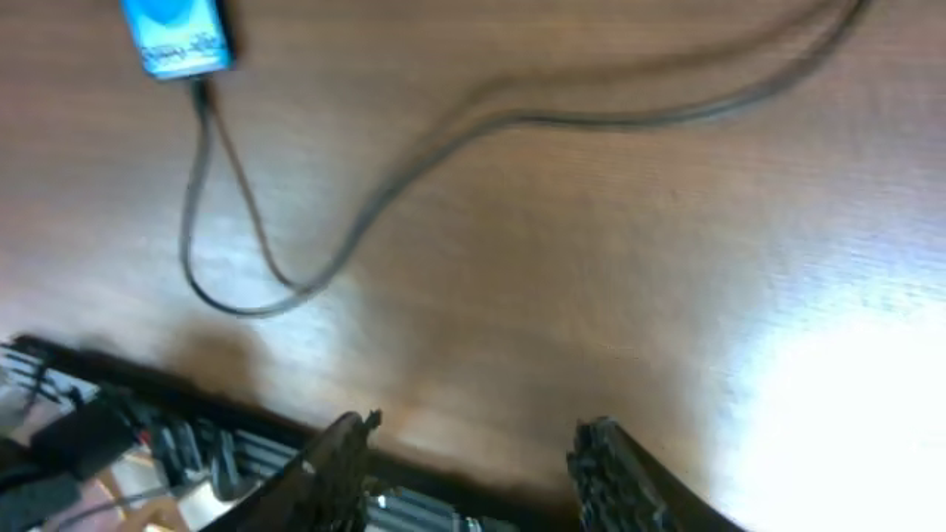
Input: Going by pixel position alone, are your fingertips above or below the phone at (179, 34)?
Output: Below
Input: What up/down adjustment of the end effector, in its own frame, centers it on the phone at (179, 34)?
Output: Up: 0.078 m
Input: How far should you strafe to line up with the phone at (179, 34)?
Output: Left: 0.174 m
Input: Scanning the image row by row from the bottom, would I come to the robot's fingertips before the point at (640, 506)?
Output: No
